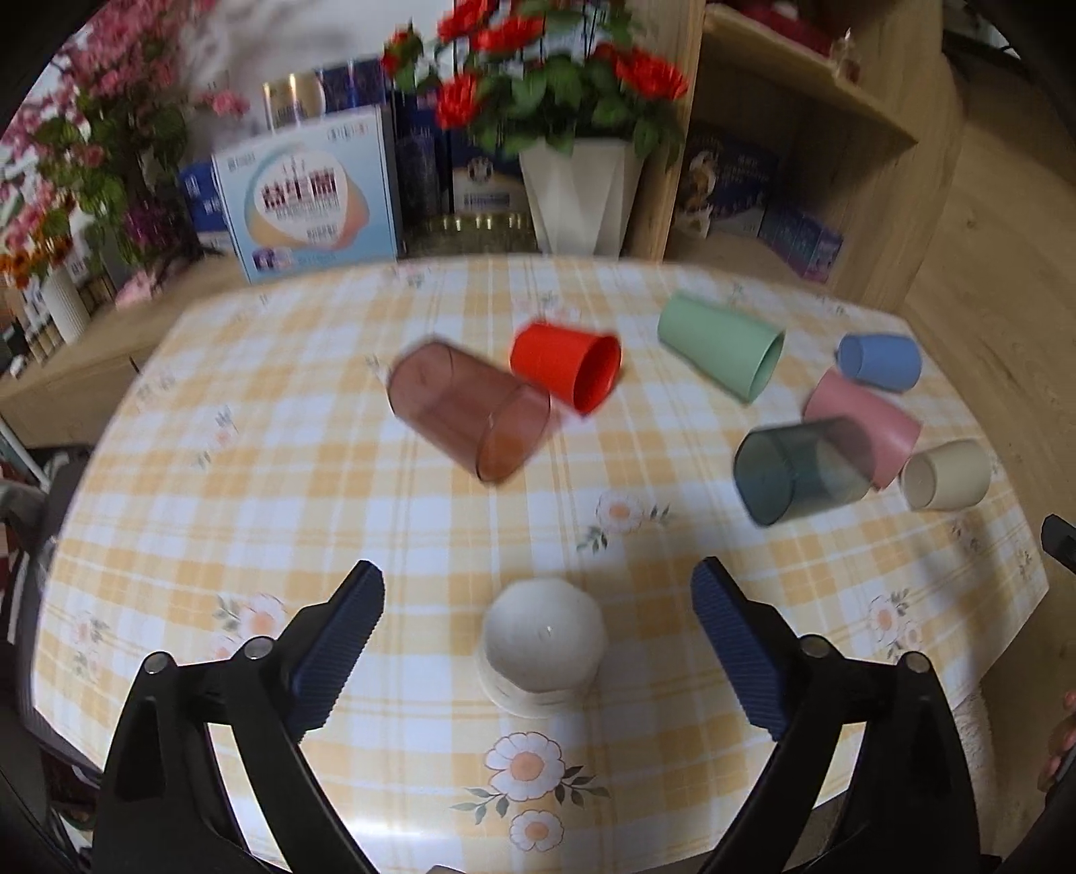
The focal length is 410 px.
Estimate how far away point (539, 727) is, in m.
0.177
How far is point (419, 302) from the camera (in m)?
0.415
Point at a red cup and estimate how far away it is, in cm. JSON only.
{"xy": [577, 365], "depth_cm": 27.0}
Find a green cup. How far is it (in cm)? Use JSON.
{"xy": [734, 347], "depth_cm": 30.4}
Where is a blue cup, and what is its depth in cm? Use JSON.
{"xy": [887, 362], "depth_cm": 34.0}
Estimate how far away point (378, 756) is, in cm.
15.8
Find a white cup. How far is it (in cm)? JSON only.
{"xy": [543, 641], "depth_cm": 14.5}
